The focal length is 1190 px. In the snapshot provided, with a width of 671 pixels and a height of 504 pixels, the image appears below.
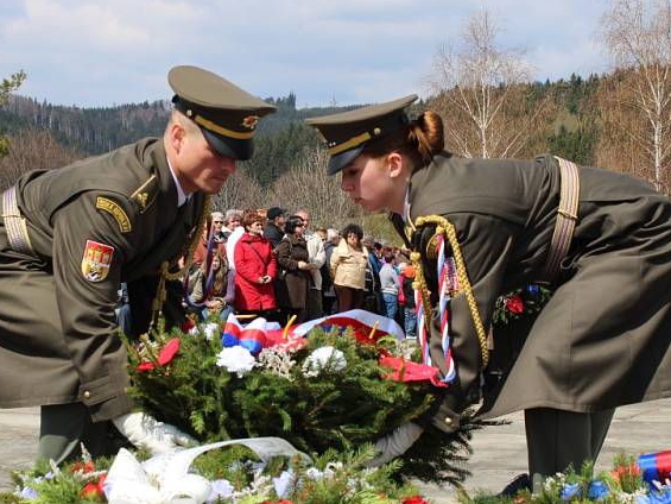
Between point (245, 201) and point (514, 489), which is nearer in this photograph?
point (514, 489)

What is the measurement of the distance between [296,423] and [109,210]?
3.41 feet

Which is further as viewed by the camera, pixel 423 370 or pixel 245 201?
pixel 245 201

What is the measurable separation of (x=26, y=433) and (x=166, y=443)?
394 cm

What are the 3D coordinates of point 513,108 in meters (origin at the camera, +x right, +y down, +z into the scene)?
(6.46, -5.19, 43.32)

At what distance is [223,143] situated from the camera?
445 centimetres

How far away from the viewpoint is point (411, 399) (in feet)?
13.4

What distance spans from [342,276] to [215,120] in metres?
11.1

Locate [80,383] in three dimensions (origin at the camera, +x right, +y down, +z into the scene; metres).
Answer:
(-0.94, 0.48, 4.34)

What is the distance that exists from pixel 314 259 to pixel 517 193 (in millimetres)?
10719

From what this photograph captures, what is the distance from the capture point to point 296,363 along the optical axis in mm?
4027

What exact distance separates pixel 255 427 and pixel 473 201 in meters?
1.09

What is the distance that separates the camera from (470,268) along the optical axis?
4.14 meters

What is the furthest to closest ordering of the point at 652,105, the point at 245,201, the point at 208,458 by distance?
the point at 245,201 → the point at 652,105 → the point at 208,458

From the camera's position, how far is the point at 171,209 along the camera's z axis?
15.1 feet

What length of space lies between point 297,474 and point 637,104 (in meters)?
37.8

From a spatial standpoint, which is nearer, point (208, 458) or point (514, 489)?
point (208, 458)

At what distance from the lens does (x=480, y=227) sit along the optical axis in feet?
13.6

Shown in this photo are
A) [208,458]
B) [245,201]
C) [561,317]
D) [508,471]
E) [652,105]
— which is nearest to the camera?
[208,458]

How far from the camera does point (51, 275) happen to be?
15.2 feet

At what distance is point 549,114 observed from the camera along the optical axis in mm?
45030

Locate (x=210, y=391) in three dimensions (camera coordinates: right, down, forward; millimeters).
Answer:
(-422, 472, 4008)

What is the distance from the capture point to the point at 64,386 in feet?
14.4
